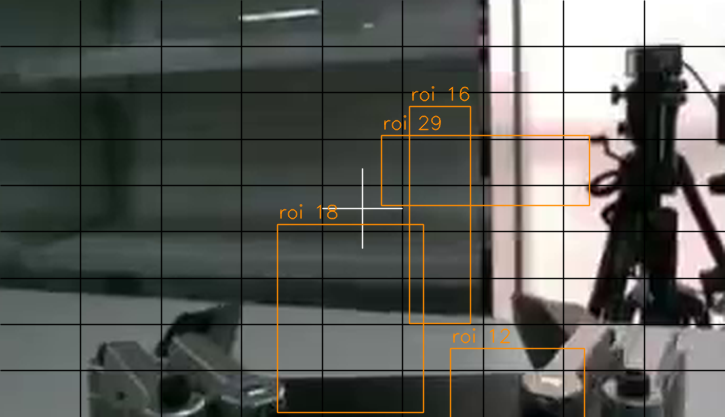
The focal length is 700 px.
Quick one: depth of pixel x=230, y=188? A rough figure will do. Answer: 1.6 m
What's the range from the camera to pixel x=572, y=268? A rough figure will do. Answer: 1.5 m
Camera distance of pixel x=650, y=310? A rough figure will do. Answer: 1.1 m
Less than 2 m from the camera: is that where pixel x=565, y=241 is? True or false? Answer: True
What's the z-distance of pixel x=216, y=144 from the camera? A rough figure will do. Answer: 1.6 m
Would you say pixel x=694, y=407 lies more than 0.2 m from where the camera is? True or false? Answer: True
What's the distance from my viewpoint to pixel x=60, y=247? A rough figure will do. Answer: 1.4 m
